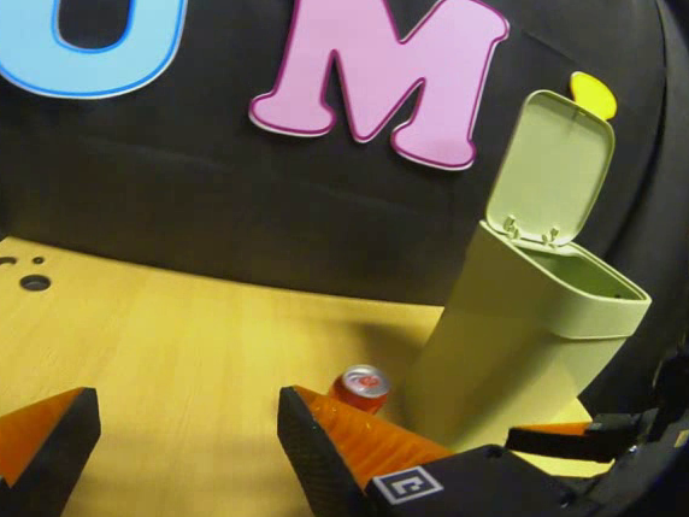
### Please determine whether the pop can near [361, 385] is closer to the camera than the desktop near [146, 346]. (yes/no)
Yes.

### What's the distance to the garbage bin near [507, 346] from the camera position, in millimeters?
The depth is 360mm.

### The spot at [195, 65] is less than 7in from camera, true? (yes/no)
No.

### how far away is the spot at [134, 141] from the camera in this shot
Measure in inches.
I'd estimate 18.3in.

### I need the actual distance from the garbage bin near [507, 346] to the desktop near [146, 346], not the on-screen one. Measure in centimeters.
Somewhere around 44.8cm.

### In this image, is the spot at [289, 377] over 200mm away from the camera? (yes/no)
Yes.

